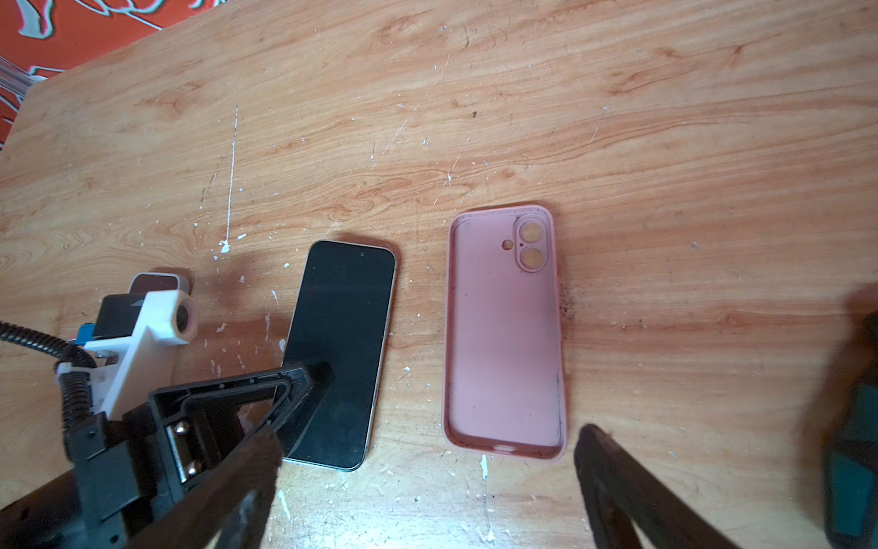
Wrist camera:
Query: To grab the phone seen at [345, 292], should the operator jog the gripper to the left or right, as seen in the camera image?
Result: left
Query: If the phone were removed, would the number of items to the left of the gripper, from the camera's view, go down?
Result: yes
